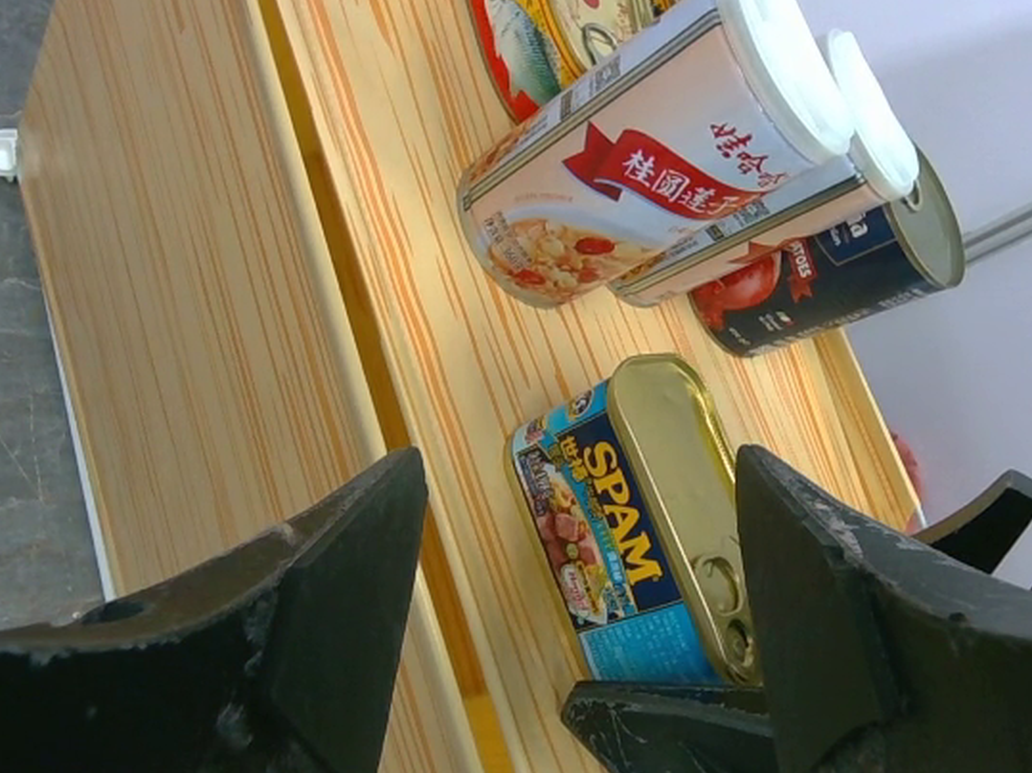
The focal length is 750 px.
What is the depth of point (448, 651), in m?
0.196
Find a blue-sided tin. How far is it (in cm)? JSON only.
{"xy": [897, 253], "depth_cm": 30.3}
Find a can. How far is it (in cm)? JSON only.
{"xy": [718, 104], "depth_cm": 20.5}
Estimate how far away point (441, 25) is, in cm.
29.5
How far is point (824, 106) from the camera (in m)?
0.216
